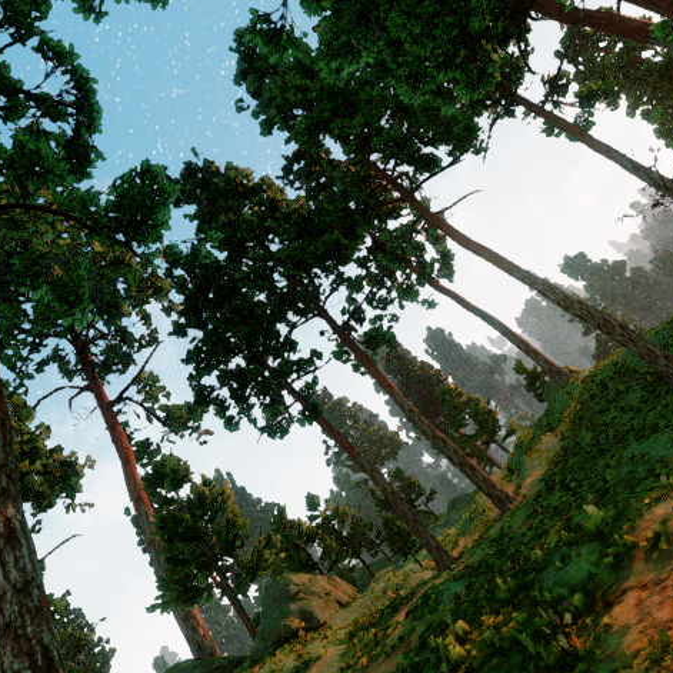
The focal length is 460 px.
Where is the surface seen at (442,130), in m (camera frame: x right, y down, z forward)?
(5.51, -11.04, 23.81)

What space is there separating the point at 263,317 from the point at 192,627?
22280 millimetres

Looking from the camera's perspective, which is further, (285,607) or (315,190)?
(315,190)

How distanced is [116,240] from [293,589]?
72.7ft

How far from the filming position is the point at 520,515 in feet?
62.6

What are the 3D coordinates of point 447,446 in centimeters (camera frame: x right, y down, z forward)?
(547, 535, 2412)

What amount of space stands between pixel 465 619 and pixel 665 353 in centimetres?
1335

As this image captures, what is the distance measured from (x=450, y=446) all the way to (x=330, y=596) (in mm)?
10818

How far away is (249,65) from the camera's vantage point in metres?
27.7

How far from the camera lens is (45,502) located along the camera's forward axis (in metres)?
25.8

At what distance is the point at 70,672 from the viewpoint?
89.0 ft

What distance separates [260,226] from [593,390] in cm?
2048

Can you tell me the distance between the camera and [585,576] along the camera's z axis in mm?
10710

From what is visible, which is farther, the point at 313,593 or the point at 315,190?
the point at 315,190

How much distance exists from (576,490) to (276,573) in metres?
50.0

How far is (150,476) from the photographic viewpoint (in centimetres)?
3112

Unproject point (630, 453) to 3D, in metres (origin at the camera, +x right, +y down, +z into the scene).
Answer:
(10.30, 3.99, 17.45)

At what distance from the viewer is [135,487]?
37.7m

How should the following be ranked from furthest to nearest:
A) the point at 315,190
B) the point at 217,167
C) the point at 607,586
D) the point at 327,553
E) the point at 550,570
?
1. the point at 315,190
2. the point at 327,553
3. the point at 217,167
4. the point at 550,570
5. the point at 607,586

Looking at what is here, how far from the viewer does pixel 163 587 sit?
27.9 m

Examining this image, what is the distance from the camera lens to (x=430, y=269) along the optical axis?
24.4 metres

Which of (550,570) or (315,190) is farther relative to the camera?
(315,190)

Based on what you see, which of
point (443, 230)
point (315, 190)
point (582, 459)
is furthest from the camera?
point (315, 190)
